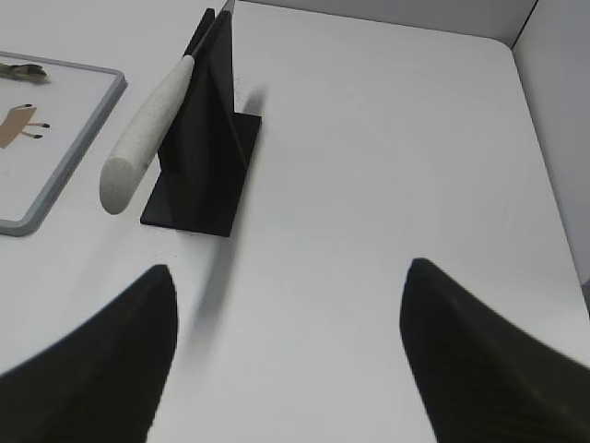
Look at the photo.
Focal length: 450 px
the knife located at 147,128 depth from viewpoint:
258 mm.
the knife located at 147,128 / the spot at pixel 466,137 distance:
364 mm.
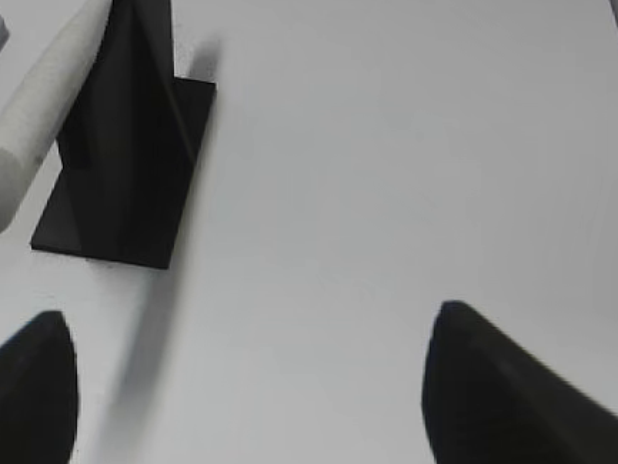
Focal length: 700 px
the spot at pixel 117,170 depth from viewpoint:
360 mm.
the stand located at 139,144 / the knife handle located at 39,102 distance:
146 mm.
